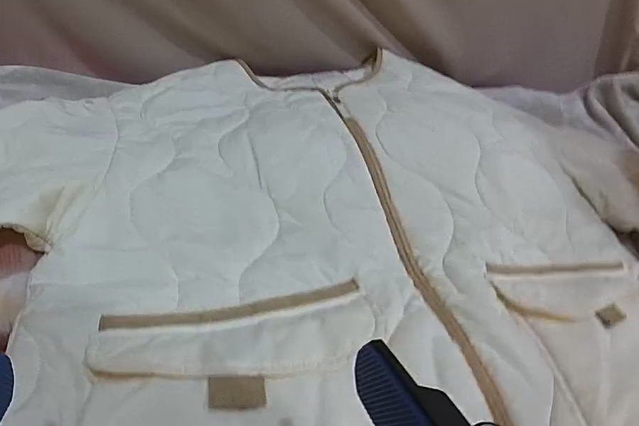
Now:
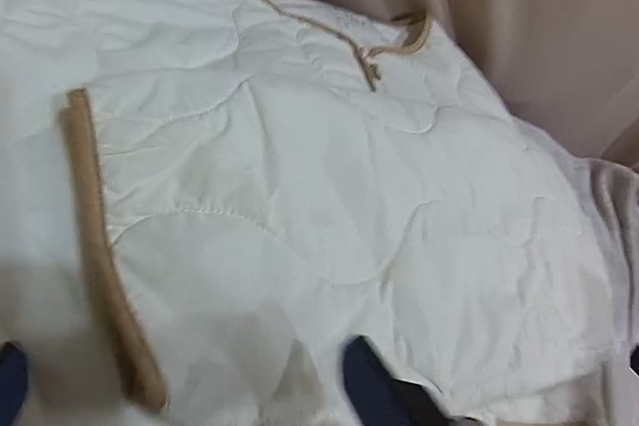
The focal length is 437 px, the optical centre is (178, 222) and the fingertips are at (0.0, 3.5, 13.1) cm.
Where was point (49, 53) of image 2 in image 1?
[148, 144]
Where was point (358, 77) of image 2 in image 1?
[326, 106]
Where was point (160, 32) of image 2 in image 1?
[204, 122]
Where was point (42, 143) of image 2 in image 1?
[158, 181]
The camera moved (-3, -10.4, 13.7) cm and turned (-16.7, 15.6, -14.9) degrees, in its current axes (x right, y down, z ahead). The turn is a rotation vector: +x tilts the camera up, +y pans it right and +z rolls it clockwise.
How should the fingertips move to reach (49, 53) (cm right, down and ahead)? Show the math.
Same point in image 1: (148, 144)
Lens distortion: too large to triangulate
Depth by eye ≈ 16.6 cm
Right of the camera ≈ -5.4 cm
Down from the camera ≈ -7.0 cm
Offset = (right, down, depth) − fingertips = (-5.4, -7.0, 16.6) − (0.0, 3.5, 13.1) = (-5.4, -10.5, 3.5) cm
Would closing now pinch that exact spot? no
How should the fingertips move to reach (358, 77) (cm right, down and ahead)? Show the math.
Same point in image 1: (326, 106)
Lens distortion: large, but it mostly cancels out here
Corrected for the turn = (326, 106) rotated by (16.7, -15.6, 14.9) degrees = (254, -1)
Parallax in x = 254 − 358 = -104 px
Pixels from centre = 254 − 178 = 76 px
Depth = (focal length × move right − pixels from centre × move ahead) / parallax = (437 × (-3) − 76 × 13.7) / (-104) = (-1311 − 1041.2) / (-104) = -2352.2 / (-104) = 22.6 cm
Right of the camera ≈ 10.4 cm
Down from the camera ≈ -8.3 cm
Offset = (right, down, depth) − fingertips = (10.4, -8.3, 22.6) − (0.0, 3.5, 13.1) = (10.4, -11.8, 9.5) cm
Would closing now pinch that exact spot? no
